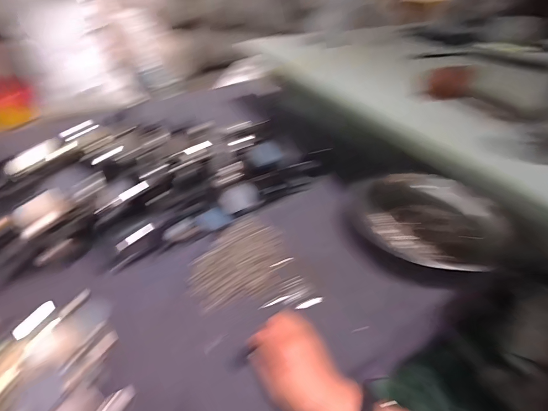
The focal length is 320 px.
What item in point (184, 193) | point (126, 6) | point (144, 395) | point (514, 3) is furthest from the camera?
point (126, 6)

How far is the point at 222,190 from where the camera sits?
62.2 cm

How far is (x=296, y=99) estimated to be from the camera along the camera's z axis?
40.61 inches

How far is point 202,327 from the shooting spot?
453 mm

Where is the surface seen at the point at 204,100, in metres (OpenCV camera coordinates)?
(-0.294, -0.441, 1.315)

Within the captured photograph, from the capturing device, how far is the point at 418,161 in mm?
742

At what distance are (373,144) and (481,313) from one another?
462 mm

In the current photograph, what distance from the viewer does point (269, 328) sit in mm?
423

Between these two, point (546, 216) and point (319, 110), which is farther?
point (319, 110)

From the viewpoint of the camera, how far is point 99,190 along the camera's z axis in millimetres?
540

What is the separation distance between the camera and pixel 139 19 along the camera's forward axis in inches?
84.68

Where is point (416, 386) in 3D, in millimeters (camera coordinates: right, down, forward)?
(314, 399, 746)

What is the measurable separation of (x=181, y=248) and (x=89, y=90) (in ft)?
5.956

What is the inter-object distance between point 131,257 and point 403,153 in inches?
25.41

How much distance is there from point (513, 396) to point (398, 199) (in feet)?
1.536

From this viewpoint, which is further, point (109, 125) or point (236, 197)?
point (109, 125)

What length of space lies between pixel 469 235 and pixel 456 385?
0.377m

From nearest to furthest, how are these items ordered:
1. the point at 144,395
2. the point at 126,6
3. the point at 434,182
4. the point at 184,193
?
the point at 144,395, the point at 184,193, the point at 434,182, the point at 126,6

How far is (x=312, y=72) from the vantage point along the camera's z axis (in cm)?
94.3

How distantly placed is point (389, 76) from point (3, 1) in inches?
85.43

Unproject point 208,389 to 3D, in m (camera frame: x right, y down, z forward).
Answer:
(-0.084, 0.234, 0.416)

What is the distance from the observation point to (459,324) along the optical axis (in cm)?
75.6

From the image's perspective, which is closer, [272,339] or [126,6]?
[272,339]
